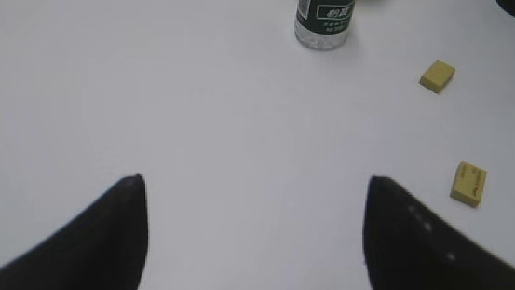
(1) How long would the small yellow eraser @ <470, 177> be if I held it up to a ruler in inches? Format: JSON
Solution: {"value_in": 1.3}
